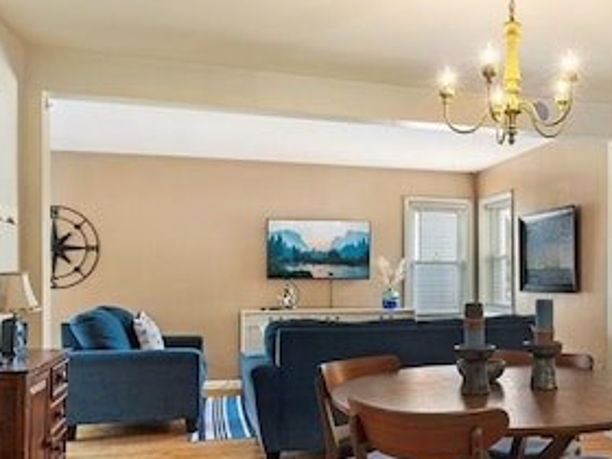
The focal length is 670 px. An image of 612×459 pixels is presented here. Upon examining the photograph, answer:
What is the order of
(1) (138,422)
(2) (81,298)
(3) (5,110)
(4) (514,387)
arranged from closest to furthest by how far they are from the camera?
(4) (514,387)
(3) (5,110)
(1) (138,422)
(2) (81,298)

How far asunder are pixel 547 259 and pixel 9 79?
441cm

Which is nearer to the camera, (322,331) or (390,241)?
(322,331)

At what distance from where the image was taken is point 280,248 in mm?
7643

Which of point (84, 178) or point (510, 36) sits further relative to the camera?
point (84, 178)

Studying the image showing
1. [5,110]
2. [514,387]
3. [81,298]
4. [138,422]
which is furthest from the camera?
[81,298]

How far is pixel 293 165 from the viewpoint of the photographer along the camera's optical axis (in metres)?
7.78

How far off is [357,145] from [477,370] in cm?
453

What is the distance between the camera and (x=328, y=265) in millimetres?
7737

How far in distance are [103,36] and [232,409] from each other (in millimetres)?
3423

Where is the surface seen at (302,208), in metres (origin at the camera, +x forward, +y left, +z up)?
(7.78, 0.00, 0.23)

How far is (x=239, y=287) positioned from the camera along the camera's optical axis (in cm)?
759

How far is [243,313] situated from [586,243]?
3.73 meters

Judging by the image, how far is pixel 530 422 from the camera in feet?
6.08

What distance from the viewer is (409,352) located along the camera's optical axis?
14.3 ft

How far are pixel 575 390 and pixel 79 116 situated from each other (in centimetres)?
479

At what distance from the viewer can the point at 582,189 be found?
5462 mm

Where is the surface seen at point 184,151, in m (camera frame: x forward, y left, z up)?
(7.32, 1.21, 0.79)

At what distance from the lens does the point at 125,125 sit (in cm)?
622

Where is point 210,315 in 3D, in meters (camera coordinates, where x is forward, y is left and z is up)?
(7.52, 0.99, -0.95)

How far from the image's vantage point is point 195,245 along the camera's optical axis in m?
7.58

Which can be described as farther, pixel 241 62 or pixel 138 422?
pixel 138 422

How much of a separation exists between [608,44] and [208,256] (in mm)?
5031
